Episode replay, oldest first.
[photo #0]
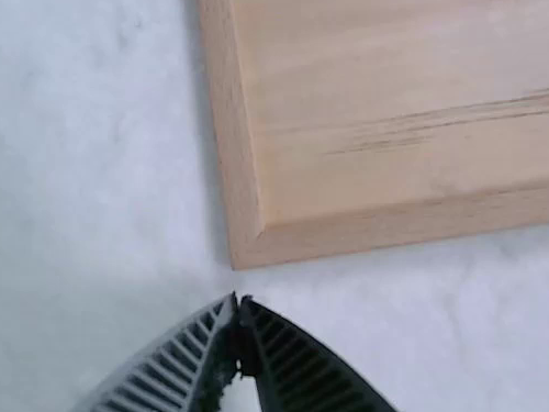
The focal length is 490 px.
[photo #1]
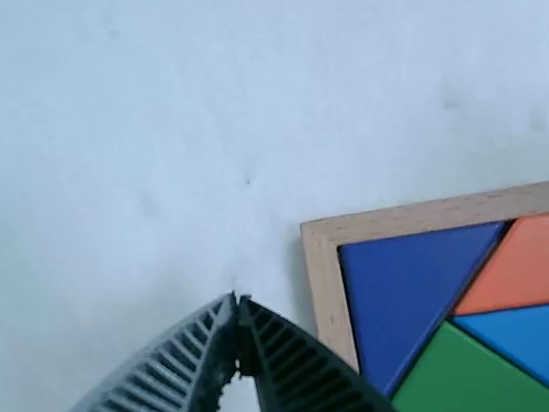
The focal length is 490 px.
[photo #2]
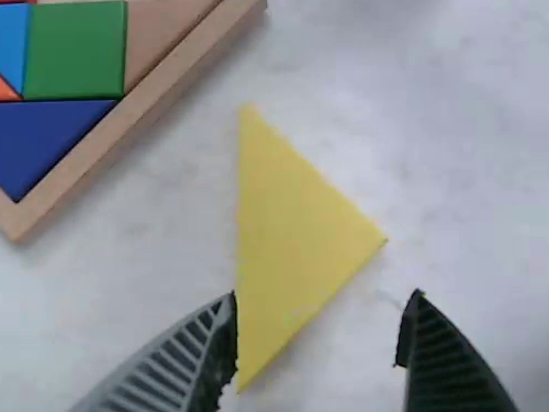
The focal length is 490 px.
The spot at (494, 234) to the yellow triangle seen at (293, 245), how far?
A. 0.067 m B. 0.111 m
A.
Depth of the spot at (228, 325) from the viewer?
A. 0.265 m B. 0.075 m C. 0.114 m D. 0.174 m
C.
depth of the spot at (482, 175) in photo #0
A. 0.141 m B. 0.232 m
A.
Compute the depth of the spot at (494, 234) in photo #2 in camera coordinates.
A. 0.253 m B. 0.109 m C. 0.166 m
C.
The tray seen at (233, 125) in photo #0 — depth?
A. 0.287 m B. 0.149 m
B.
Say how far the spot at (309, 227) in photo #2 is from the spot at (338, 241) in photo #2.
0.011 m
